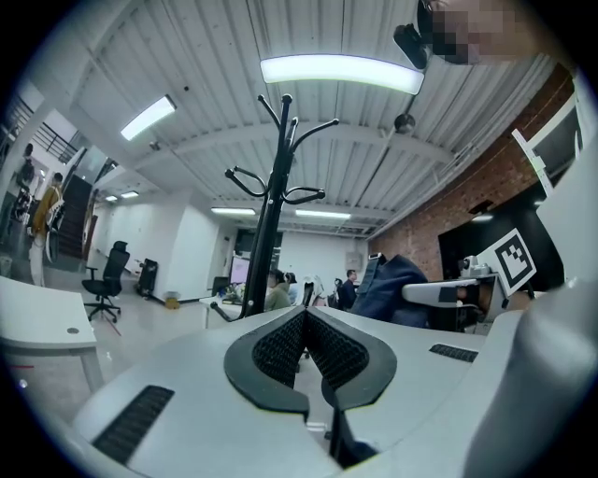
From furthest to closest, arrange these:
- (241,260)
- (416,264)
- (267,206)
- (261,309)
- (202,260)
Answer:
(202,260), (416,264), (241,260), (267,206), (261,309)

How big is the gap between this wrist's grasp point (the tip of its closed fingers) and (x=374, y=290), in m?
0.127

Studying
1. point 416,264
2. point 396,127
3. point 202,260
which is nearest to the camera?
point 396,127

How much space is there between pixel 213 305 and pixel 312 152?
7.329ft

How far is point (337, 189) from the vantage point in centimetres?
280.3

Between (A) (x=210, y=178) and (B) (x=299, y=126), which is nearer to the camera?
(B) (x=299, y=126)

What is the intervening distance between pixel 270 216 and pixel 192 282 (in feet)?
13.692

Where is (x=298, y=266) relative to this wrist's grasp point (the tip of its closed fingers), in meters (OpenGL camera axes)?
(-0.115, -0.859, -4.304)

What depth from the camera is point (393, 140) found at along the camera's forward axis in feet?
4.420

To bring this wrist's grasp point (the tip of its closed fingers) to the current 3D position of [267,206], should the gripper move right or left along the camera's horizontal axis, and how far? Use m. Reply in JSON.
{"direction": "left", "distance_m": 0.096}

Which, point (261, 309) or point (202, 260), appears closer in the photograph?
point (261, 309)

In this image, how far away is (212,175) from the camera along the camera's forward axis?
2.596m

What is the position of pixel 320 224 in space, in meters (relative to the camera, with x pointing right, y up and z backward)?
(0.531, 0.393, -4.102)

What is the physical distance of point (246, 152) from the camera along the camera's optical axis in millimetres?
2021

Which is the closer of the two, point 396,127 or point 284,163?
point 284,163

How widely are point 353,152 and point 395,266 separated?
7.202 feet

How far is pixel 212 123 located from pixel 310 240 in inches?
151.38

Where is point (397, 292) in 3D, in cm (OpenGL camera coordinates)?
(13.4, -7.7, -16.9)

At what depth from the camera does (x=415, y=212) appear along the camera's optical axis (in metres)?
2.349

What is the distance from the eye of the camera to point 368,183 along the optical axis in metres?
2.471

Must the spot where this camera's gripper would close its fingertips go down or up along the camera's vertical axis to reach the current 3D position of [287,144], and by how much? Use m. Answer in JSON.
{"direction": "up", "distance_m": 0.363}

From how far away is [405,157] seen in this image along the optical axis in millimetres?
1692

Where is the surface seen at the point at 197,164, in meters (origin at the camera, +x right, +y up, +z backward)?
(-2.081, 1.464, -2.256)

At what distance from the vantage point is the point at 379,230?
3.579m

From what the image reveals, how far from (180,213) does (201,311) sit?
2403 mm

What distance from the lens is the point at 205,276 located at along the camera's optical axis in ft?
11.921

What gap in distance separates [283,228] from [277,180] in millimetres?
4270
